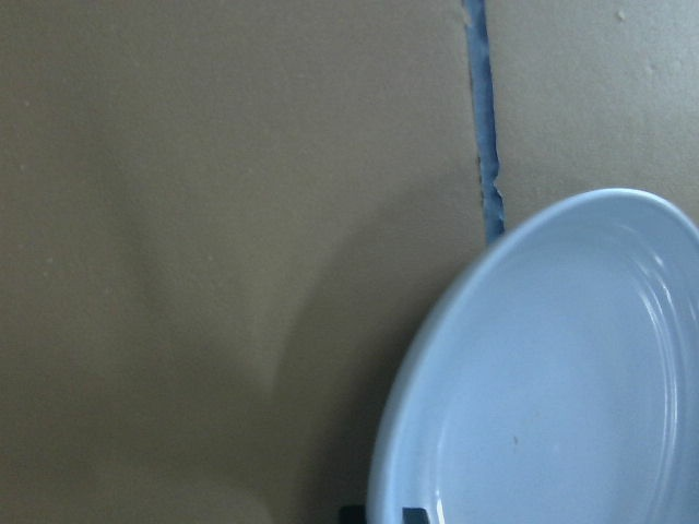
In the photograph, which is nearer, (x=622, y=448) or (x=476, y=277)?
(x=476, y=277)

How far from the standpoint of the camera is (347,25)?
0.162 m

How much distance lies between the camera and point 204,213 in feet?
0.480

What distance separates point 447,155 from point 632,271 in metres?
0.101

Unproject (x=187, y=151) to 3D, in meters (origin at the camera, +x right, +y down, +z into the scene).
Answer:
(-0.046, -0.032, 0.143)

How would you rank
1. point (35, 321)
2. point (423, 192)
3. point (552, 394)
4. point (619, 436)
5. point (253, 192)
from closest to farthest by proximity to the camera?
point (35, 321) < point (253, 192) < point (423, 192) < point (552, 394) < point (619, 436)

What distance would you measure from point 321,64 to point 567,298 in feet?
0.425

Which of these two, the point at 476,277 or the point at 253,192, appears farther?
the point at 476,277

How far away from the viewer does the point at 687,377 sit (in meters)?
0.235

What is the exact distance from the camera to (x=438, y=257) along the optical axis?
0.600 ft

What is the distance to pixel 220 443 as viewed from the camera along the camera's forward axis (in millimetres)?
153

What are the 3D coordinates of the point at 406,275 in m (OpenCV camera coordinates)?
(0.020, 0.004, 0.177)

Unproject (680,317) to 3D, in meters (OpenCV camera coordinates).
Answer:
(0.150, 0.024, 0.229)

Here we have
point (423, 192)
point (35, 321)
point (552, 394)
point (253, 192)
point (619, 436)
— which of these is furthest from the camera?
point (619, 436)

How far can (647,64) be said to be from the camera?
0.225 metres

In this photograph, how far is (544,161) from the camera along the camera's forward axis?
202 millimetres

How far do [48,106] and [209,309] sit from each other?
6.7 cm

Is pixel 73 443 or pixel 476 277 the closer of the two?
pixel 73 443

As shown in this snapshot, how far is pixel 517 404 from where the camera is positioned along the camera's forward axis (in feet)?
0.631

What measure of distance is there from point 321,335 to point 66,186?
0.085m

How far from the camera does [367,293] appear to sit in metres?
0.171

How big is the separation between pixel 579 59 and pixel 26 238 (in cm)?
20.8

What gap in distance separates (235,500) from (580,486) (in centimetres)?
14.3
